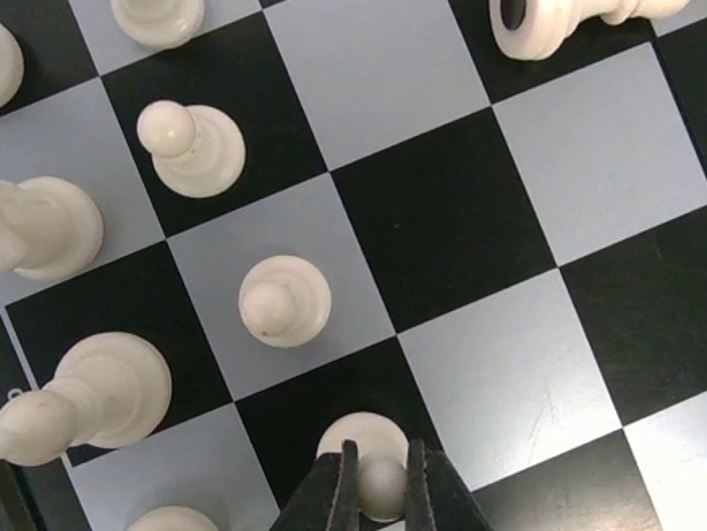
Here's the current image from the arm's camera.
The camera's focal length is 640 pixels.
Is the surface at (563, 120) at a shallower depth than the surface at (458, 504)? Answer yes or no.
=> No
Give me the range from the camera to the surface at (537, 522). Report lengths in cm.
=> 11.3
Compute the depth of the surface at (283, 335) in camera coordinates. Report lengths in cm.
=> 10.7
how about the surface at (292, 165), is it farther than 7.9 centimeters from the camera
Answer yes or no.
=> Yes
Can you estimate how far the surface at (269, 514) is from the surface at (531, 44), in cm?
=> 9.2
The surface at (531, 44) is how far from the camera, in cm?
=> 10.1
